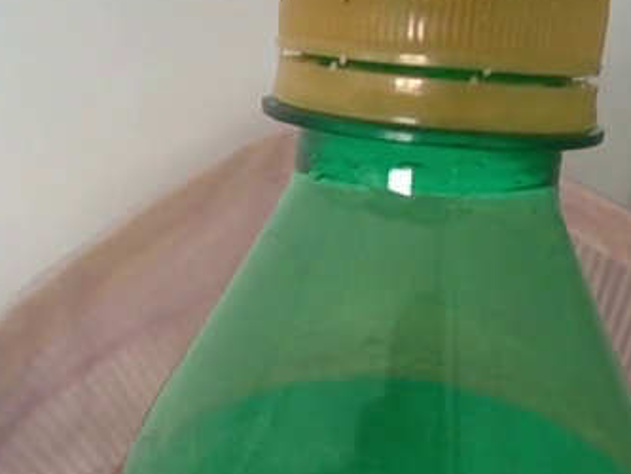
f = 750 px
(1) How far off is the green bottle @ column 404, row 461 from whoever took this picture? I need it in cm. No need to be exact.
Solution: 6 centimetres
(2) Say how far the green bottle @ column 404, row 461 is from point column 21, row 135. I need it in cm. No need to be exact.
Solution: 41 centimetres
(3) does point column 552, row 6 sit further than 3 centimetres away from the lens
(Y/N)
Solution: Y
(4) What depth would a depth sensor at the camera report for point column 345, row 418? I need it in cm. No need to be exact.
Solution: 6 centimetres
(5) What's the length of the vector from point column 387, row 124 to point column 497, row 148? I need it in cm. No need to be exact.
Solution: 1 centimetre
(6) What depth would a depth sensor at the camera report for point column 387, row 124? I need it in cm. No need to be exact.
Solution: 7 centimetres
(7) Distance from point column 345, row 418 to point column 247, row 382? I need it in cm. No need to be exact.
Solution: 1 centimetre
